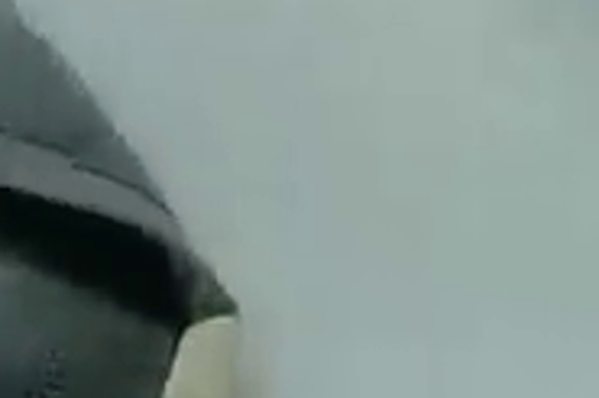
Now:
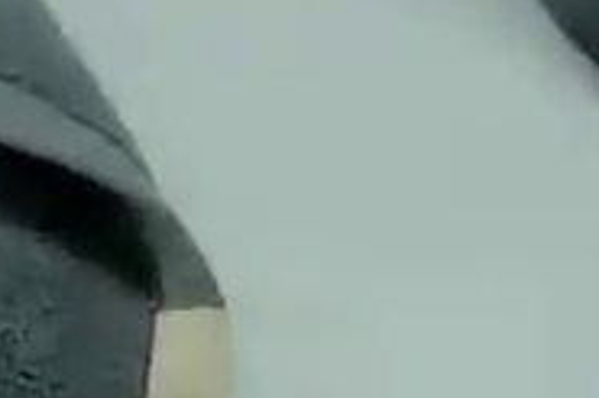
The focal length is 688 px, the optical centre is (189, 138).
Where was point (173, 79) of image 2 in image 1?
out of view
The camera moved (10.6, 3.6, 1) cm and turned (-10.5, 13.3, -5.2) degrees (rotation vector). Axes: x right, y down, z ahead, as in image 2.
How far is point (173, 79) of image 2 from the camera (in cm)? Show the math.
In image 1: out of view, so can't triangulate
Depth by eye ≈ 18.3 cm
